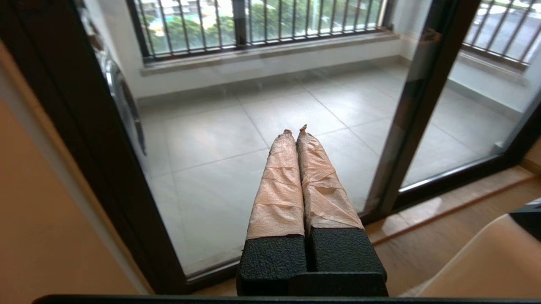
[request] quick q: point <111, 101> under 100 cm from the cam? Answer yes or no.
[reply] yes
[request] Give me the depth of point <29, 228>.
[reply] Measured from the camera, point <29, 228> is 49 cm away.
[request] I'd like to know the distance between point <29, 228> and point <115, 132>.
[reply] The segment joining point <29, 228> and point <115, 132> has a length of 22 cm.
